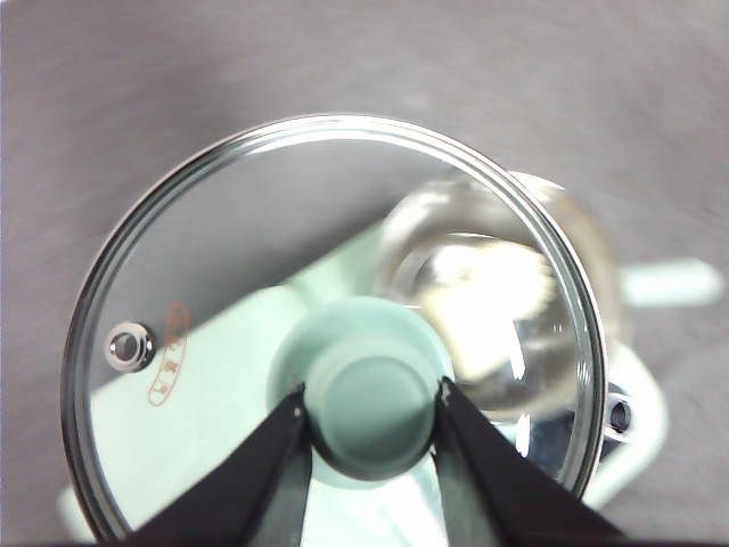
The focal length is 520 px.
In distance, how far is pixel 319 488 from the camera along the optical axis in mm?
214

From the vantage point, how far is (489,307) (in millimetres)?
219

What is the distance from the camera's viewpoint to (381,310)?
0.381 ft

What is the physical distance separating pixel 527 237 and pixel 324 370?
111 millimetres

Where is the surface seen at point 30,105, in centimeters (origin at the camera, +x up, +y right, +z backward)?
(14.7, -29.9, -45.2)

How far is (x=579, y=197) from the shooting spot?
19.38 inches

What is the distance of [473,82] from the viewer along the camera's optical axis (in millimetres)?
511

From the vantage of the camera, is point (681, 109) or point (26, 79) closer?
point (26, 79)

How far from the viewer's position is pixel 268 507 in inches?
3.11

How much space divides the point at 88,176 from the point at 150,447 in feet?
0.959

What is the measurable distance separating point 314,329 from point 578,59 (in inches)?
20.78

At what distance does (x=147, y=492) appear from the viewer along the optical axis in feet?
0.755

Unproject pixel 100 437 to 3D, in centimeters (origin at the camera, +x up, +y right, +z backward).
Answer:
(-7.4, -12.4, -23.7)

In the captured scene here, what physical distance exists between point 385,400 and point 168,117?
439 millimetres

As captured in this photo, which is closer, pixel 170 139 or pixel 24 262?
pixel 24 262

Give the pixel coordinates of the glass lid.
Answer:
[229, 286]

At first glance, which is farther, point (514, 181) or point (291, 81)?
point (291, 81)

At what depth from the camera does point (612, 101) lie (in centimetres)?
52.5
